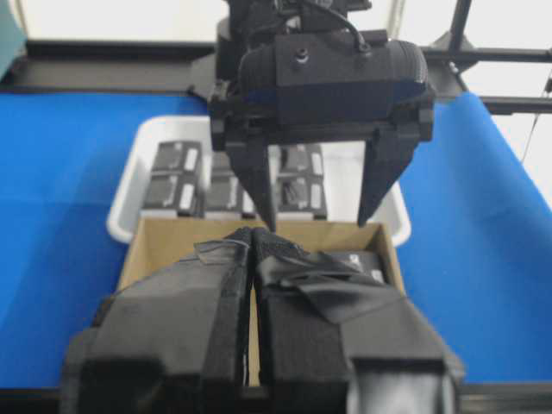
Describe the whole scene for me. Dark gripper fingers in the foreground point toward an open cardboard box, with a white tray holding several dark, boxy items just behind it. Another dark robot gripper reaches down from above, over the tray and box. Both containers sit on a blue surface, with dark metal bars running across the background.
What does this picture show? It shows a robot workspace where dark grippers are positioned around a cardboard box and a white tray of dark items on a blue surface.
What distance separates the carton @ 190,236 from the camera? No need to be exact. 451 mm
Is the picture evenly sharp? No, the image is rather soft, with the background and parts of the scene looking blurry.
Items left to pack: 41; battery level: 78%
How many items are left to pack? 41 items
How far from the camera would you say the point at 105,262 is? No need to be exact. 487 mm
